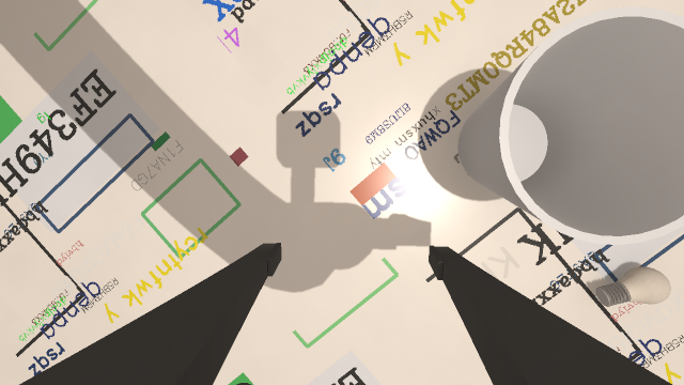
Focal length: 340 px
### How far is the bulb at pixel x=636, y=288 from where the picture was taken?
around 0.194m

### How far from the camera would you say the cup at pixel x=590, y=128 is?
around 0.170m

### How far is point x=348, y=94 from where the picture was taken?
around 0.214m

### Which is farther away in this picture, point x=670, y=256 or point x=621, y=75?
point x=670, y=256

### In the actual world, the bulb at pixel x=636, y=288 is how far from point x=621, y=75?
around 0.129m

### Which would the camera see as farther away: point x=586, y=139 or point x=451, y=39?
point x=451, y=39

